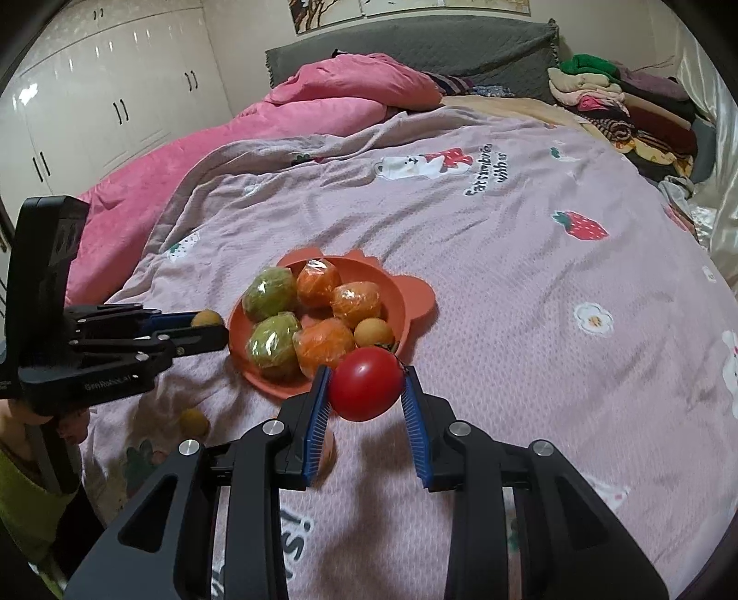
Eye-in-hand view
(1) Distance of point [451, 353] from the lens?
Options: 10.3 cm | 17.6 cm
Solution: 17.6 cm
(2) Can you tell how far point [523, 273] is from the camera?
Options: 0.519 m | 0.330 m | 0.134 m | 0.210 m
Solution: 0.210 m
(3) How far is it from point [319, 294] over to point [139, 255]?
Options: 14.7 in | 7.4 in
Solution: 14.7 in
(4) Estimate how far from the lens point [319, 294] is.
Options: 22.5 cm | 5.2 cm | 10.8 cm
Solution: 22.5 cm
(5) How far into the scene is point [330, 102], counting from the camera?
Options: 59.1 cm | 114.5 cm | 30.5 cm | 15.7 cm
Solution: 59.1 cm
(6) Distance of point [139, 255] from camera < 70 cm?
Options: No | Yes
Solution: Yes
